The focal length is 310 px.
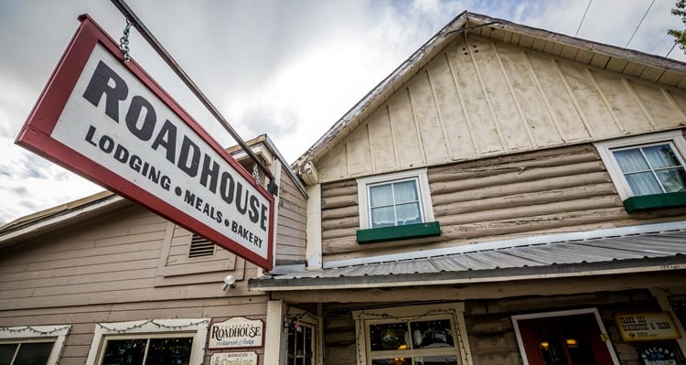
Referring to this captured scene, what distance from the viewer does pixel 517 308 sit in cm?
438

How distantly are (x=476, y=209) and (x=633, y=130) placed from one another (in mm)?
2811

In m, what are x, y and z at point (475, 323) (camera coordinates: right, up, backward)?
(1.86, -1.98, -4.41)

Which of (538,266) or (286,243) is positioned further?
(286,243)

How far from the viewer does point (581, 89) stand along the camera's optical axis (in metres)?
5.63

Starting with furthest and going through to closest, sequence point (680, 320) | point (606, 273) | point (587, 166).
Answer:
1. point (587, 166)
2. point (680, 320)
3. point (606, 273)

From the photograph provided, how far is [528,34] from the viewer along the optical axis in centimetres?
590

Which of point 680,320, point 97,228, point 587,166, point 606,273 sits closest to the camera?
point 606,273

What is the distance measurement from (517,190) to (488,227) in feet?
2.63

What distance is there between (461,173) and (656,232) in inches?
104

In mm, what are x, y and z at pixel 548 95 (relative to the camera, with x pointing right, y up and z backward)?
(3746, 1585, -5730)

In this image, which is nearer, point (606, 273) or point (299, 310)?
point (606, 273)

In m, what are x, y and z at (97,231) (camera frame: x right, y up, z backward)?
(-4.57, -0.92, -5.85)

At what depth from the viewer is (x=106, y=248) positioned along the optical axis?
5648 millimetres

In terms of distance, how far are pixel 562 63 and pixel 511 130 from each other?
1830 mm

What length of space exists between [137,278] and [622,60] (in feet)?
29.1

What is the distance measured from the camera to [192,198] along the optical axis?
2277 millimetres

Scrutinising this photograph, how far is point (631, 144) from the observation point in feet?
16.5

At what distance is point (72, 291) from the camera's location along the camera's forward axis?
17.7ft

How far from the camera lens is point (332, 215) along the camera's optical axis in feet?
18.6

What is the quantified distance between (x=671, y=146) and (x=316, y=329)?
20.3ft

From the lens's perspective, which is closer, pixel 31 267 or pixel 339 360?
pixel 339 360

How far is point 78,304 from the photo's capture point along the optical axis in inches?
205
